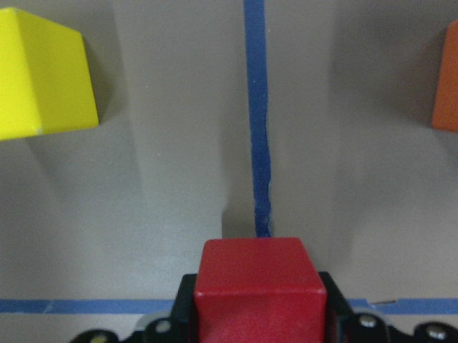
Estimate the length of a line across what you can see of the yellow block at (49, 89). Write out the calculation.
Real size ~ 5.1 cm
Opposite edges: (49, 21), (49, 133)
Size in the image = 133 - 21 = 112 px
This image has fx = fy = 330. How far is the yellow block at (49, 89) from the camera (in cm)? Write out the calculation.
Distance = focal length * real size / size in the image = 330 * 5.1 / 112 = 15.0 cm
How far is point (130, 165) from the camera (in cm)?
18.9
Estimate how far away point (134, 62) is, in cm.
17.7
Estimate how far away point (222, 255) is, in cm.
15.3
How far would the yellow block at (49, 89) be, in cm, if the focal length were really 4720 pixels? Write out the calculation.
Distance = focal length * real size / size in the image = 4720 * 5.1 / 112 = 214.9 cm
